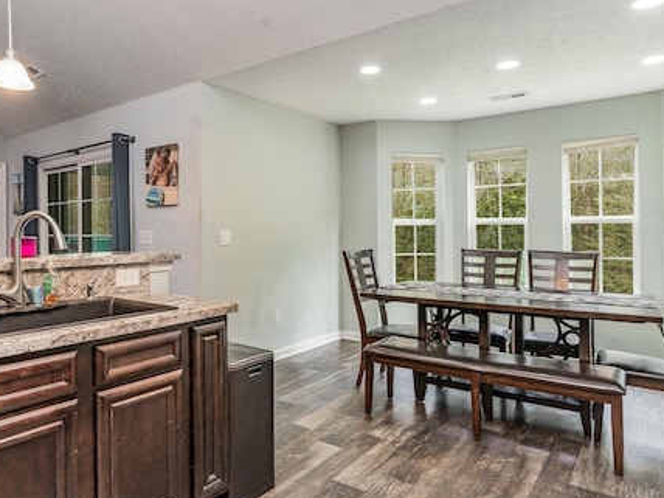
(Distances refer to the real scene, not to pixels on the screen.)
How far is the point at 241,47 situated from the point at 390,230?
111 inches

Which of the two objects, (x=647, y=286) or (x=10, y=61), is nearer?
(x=10, y=61)

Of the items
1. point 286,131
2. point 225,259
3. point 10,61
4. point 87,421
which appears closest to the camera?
point 87,421

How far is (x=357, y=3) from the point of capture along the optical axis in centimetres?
256

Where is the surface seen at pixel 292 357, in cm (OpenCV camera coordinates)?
(-40, 105, 465)

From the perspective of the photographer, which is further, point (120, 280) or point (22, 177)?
point (22, 177)

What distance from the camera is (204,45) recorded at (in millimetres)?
3105

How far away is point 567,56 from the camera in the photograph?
11.4 ft

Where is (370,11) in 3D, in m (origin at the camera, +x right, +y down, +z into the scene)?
(0.20, -1.32, 2.62)

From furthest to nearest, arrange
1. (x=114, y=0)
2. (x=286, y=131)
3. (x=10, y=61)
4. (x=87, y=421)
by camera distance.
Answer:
(x=286, y=131) → (x=114, y=0) → (x=10, y=61) → (x=87, y=421)

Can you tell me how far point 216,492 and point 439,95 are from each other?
12.1 ft

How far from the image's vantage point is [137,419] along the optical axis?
1.64m

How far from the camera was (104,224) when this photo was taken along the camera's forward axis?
440cm

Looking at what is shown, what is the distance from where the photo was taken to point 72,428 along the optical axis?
57.1 inches

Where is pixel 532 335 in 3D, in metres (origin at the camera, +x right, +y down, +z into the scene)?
(1.45, 0.63, 3.72)

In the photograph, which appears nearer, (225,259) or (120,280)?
(120,280)

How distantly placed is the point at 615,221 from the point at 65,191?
556cm

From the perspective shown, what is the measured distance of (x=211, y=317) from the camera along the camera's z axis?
75.9 inches

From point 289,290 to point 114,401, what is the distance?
10.2 ft

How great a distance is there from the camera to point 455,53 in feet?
11.0

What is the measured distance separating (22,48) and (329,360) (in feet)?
12.2

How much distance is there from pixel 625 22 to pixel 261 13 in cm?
214

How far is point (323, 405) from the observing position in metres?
3.38
